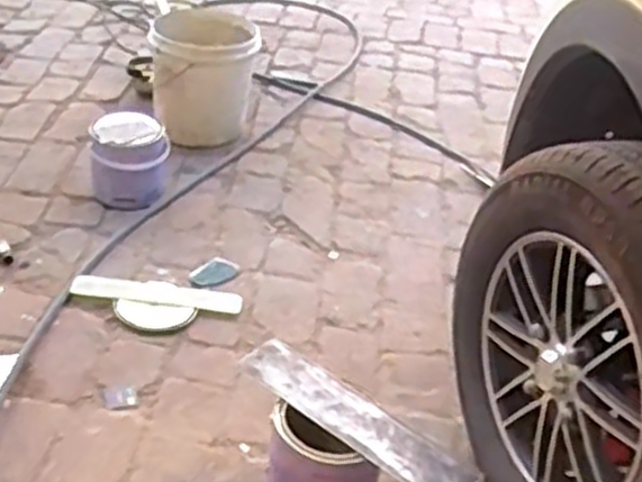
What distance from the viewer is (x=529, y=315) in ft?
3.856

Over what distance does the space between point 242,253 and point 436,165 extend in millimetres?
593

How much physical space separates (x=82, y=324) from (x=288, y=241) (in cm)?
48.7

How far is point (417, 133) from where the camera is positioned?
2228 mm

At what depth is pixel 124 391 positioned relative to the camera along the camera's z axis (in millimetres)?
1350

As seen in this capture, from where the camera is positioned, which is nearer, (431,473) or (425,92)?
(431,473)

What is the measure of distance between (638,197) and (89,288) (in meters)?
0.977

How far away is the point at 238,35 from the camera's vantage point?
1.994m

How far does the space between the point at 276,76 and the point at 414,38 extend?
1.762 feet

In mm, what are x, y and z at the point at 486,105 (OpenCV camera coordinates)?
(441, -368, 2440)

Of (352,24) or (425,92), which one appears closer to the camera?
(425,92)

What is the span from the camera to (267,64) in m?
2.497

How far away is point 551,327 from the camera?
112.9 centimetres

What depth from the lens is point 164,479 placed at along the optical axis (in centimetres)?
122.9

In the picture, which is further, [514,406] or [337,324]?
[337,324]

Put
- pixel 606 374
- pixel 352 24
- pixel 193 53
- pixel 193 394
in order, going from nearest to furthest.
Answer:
pixel 606 374 < pixel 193 394 < pixel 193 53 < pixel 352 24

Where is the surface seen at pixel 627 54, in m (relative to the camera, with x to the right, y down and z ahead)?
(0.303, -0.186, 0.920)

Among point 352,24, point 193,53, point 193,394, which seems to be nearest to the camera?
point 193,394

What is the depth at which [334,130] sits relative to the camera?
2.199 meters

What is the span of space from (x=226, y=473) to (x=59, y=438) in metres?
0.259

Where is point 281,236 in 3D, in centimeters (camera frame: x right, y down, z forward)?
(-8.4, -0.9, 179.9)

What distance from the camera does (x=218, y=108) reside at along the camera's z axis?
2025mm

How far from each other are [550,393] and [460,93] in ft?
4.844
